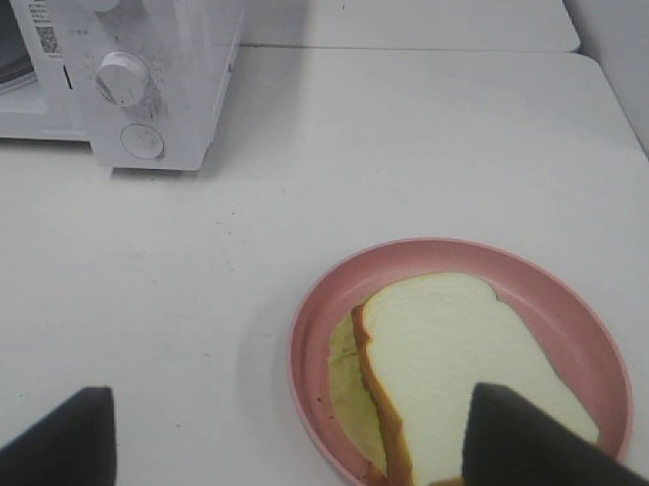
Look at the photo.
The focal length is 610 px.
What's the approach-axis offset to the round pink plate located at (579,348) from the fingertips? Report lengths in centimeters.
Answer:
25.9 cm.
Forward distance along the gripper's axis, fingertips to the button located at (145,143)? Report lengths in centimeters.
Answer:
42.0 cm.
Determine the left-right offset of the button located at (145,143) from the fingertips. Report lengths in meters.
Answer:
0.113 m left.
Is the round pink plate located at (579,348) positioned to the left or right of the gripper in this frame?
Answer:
Right.
